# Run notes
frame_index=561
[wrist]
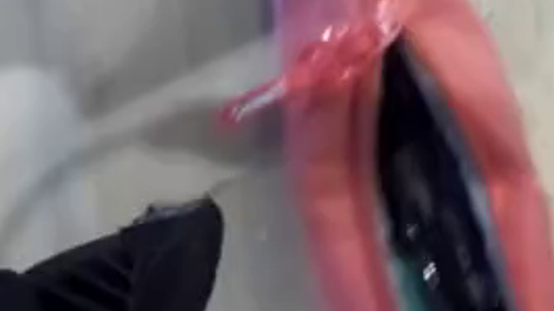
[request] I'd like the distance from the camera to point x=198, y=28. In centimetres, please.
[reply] Point x=198, y=28 sits 34.5 cm from the camera.
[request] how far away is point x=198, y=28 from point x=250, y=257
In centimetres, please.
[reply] As the crow flies, point x=250, y=257 to point x=198, y=28 is 10.7 cm.
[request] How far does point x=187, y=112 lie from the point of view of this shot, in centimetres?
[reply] The camera depth at point x=187, y=112 is 34.9 cm.
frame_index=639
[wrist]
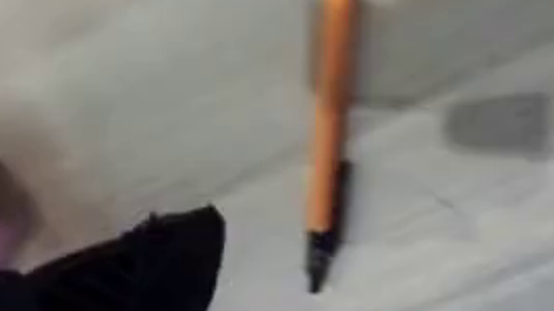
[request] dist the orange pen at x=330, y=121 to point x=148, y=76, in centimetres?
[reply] The straight-line distance between the orange pen at x=330, y=121 and point x=148, y=76 is 8.3 cm.
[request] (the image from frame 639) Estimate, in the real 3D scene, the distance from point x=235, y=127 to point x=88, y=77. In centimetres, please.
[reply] The direct distance between point x=235, y=127 and point x=88, y=77 works out to 6.9 cm.
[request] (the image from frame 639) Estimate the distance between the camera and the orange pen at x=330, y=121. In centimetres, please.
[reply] The orange pen at x=330, y=121 sits 31.2 cm from the camera.
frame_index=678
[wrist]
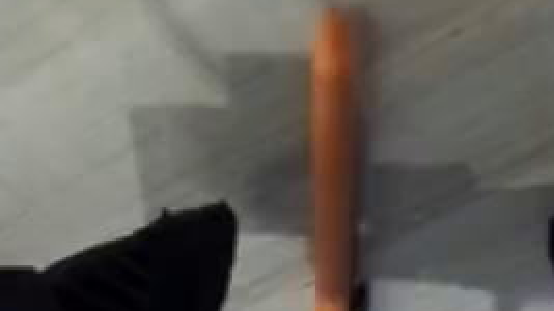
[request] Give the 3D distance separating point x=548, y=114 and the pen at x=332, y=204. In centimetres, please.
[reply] The estimated distance from the pen at x=332, y=204 to point x=548, y=114 is 5.9 cm.
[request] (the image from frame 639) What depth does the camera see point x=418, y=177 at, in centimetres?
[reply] The distance between the lens and point x=418, y=177 is 31.6 cm.
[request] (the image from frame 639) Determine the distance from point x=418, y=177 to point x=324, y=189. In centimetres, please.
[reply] The distance of point x=418, y=177 from point x=324, y=189 is about 4.0 cm.
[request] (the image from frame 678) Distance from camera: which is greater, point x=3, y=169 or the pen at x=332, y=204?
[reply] For point x=3, y=169 versus the pen at x=332, y=204, the deeper object is point x=3, y=169.
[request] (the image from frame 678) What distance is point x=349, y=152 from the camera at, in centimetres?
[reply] From where the picture was taken, point x=349, y=152 is about 19.1 cm away.
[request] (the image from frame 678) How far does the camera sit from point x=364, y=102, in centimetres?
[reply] In camera coordinates, point x=364, y=102 has a depth of 19.0 cm.
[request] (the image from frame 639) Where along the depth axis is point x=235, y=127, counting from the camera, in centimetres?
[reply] Seen from the camera, point x=235, y=127 lies at a depth of 33.4 cm.
